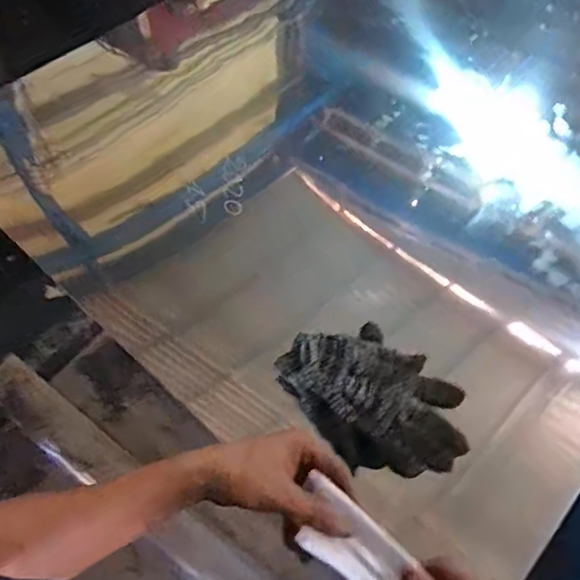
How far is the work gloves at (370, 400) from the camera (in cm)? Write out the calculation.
Opposite edges: (298, 333), (451, 470)
Actual span ~ 25.8 cm
Span in pixels = sqrt((451 - 298)**2 + (470 - 333)**2) = 205 px
Focal length ~ 550 px
Distance from the camera = focal length * actual span / span in pixels = 550 * 25.8 / 205 = 69.2 cm
